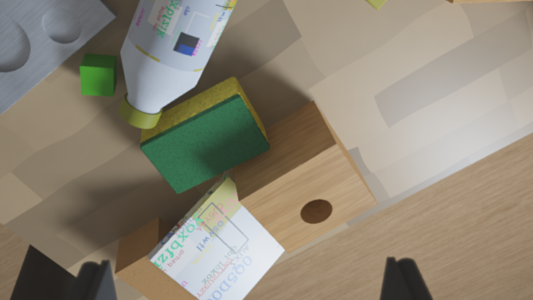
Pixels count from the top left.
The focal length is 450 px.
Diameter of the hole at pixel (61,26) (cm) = 2.7
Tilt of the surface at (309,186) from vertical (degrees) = 90
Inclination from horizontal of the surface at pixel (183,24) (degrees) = 1
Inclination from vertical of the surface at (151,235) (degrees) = 0
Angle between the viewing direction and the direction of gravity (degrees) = 37
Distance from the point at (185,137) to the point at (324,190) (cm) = 11.8
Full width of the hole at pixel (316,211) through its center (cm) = 2.7
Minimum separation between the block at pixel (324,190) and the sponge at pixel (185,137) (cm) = 0.5
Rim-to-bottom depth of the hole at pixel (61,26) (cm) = 0.5
